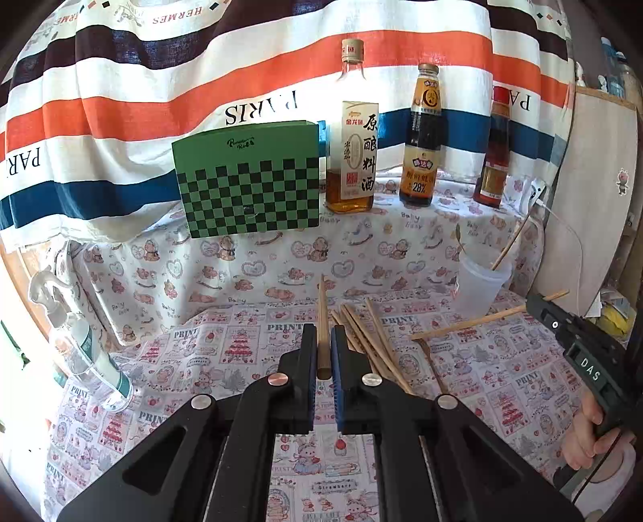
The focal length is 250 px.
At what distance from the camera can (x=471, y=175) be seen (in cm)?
32.4

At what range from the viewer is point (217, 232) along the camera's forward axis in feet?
0.995

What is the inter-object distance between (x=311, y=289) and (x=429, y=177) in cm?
26.8

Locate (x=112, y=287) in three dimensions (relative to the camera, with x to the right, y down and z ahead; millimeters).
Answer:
(-392, 36, 343)

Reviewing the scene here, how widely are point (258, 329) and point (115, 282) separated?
11.60 inches

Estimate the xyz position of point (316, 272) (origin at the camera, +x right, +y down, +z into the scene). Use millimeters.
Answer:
(-5, 7, 375)

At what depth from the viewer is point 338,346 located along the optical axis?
4.09 inches

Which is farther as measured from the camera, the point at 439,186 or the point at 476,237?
the point at 439,186

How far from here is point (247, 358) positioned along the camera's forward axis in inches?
12.37

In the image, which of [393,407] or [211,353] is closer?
[393,407]

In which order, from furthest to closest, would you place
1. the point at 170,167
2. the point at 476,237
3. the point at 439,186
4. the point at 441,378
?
the point at 439,186 > the point at 476,237 > the point at 170,167 > the point at 441,378

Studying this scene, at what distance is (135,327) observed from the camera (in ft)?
1.259

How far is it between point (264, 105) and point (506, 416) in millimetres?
568

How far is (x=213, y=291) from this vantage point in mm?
373

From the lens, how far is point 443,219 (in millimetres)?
364

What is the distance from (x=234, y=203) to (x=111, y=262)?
26.8 cm

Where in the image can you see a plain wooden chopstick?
[322, 317]

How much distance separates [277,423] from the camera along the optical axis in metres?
0.064
